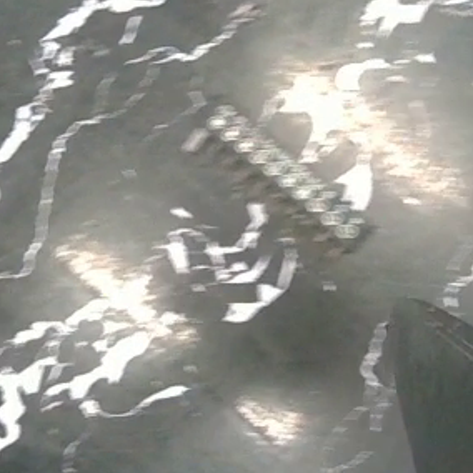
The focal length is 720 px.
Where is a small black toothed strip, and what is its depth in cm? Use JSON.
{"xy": [277, 180], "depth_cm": 27.3}
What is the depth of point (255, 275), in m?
0.280
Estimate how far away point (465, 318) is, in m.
0.271
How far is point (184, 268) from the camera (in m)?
0.283
